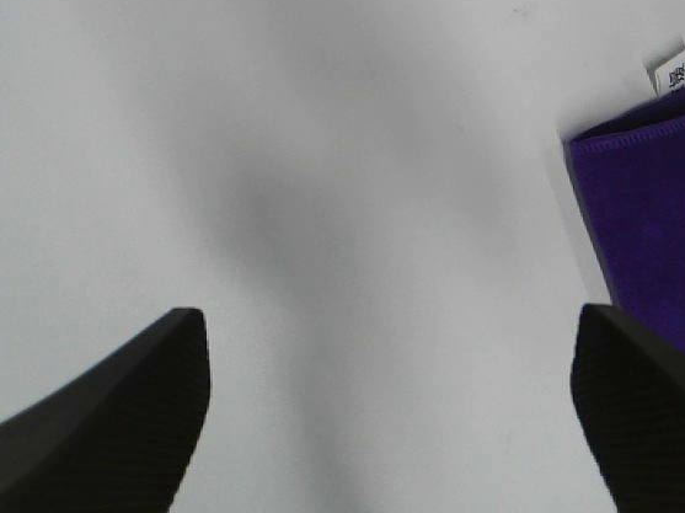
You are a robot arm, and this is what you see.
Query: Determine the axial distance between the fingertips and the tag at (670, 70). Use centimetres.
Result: 20.5 centimetres
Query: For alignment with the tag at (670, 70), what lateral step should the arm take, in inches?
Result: right: 5.6 inches
